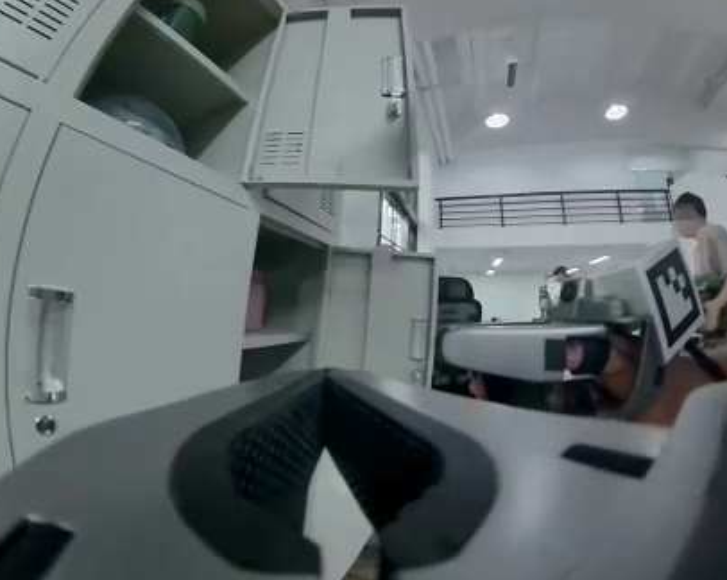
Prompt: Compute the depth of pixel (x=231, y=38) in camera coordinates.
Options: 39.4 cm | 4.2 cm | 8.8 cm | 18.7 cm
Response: 39.4 cm

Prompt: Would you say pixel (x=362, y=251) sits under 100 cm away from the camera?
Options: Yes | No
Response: Yes

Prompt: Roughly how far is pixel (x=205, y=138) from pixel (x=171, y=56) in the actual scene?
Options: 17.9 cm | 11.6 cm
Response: 17.9 cm

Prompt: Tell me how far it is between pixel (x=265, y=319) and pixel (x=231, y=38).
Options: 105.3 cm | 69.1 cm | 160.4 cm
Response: 69.1 cm

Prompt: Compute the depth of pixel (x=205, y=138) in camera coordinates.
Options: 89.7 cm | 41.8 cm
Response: 41.8 cm

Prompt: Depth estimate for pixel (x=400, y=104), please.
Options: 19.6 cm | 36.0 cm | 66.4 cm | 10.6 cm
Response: 36.0 cm

